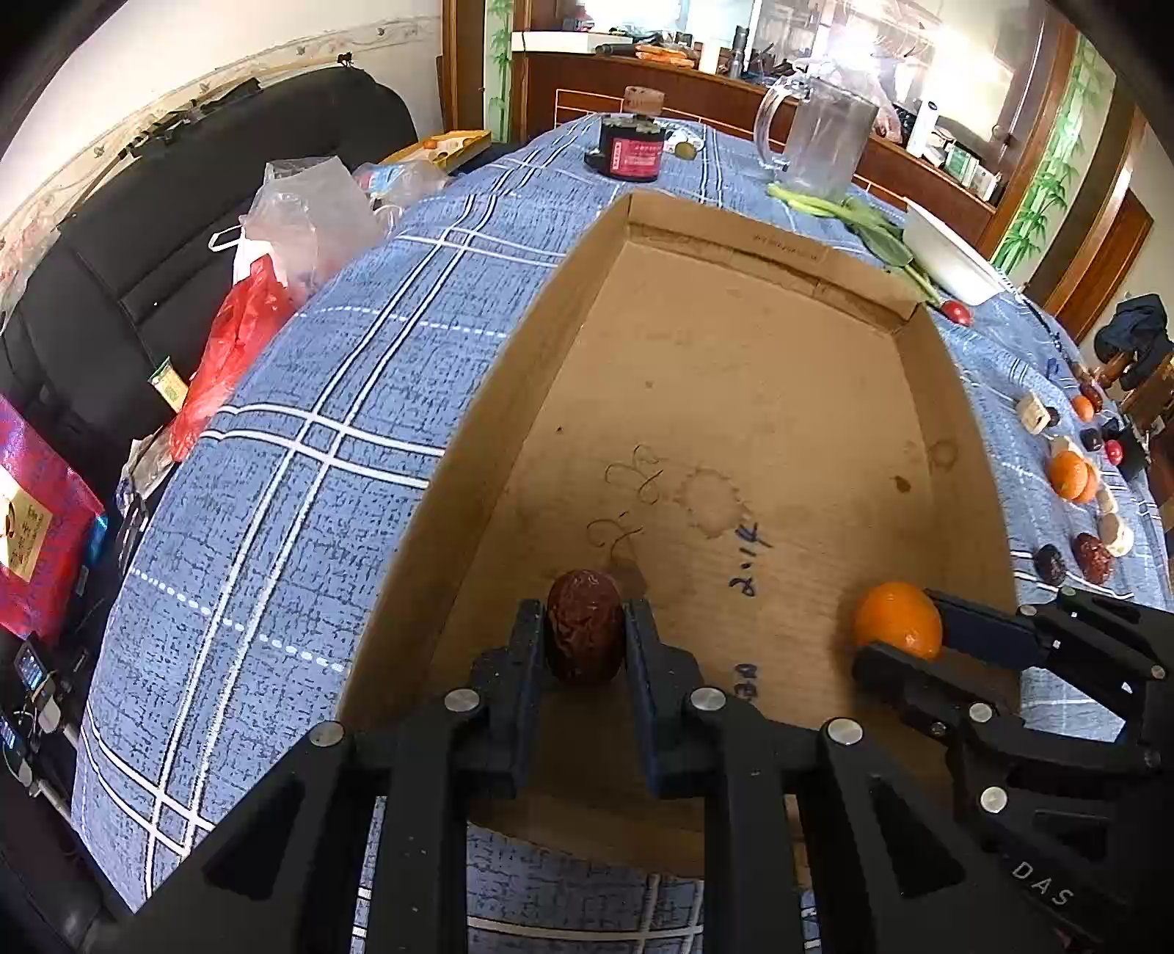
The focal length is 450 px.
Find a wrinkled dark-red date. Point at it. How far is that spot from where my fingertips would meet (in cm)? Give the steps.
Where the fingertips would meet: pixel (584, 611), depth ≈ 13.1 cm
Wrinkled dark-red date: pixel (584, 626), depth ≈ 11.2 cm
Ahead = object depth - fingertip depth = 11.2 - 13.1 = -1.9 cm
Right of the fingertips ≈ 0.0 cm
Down from the fingertips ≈ -0.1 cm
Total distance = √(ahead² + right² + down²) = √((-1.9)² + 0.0² + (-0.1)²) = 1.9 cm
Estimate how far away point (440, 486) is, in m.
0.117
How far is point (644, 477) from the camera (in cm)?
16.2
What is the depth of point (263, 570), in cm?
12.6
